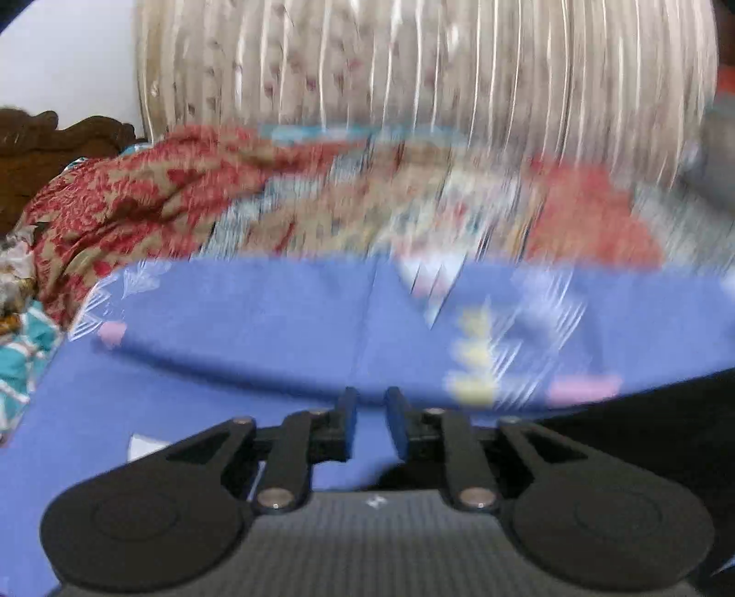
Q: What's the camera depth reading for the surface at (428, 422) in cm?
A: about 10.1 centimetres
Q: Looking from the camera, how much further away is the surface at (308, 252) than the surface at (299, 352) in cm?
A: about 7.8 centimetres
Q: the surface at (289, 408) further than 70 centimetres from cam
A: no
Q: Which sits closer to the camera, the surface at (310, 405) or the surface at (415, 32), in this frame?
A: the surface at (310, 405)
